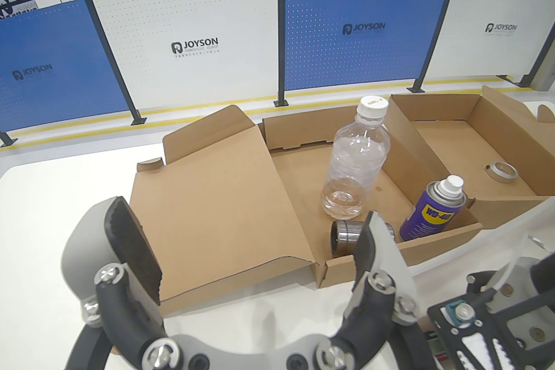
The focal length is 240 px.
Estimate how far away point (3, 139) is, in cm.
228.7
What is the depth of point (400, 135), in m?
0.464
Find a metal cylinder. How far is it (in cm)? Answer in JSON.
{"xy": [344, 232], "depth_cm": 29.7}
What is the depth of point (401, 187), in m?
0.397
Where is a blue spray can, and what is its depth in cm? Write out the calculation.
Location: (442, 197)
Endpoints: (419, 198), (447, 222)
Span in the image = sqrt((447 - 419)^2 + (222 - 198)^2) = 37 px
Physical span: about 4.2 cm
Distance = focal length * physical span / span in the image = 240 * 4.2 / 37 = 27.2 cm
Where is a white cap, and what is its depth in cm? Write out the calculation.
Location: (373, 108)
Endpoints: (359, 103), (386, 111)
Span in the image = sqrt((386 - 359)^2 + (111 - 103)^2) = 28 px
Physical span: about 2.9 cm
Distance = focal length * physical span / span in the image = 240 * 2.9 / 28 = 24.9 cm
